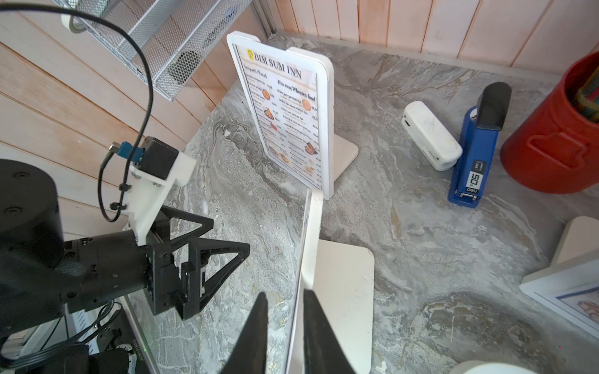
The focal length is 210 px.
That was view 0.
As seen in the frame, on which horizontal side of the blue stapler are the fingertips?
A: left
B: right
A: left
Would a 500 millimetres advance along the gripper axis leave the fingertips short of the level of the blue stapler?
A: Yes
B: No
B: No
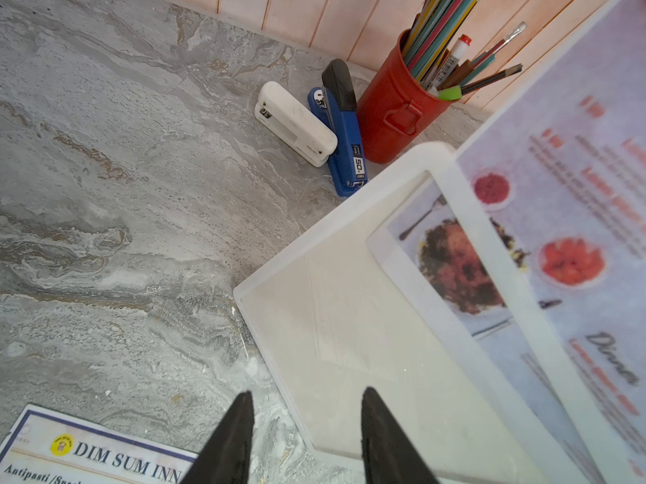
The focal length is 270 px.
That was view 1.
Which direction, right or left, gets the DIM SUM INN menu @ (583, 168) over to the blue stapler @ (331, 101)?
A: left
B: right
A: left
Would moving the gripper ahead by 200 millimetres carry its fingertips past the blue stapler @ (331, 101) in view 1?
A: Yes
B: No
B: No
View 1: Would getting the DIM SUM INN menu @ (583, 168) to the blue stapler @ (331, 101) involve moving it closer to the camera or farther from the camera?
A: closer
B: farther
B: farther
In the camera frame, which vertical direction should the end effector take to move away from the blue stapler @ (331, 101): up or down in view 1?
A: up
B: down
B: down
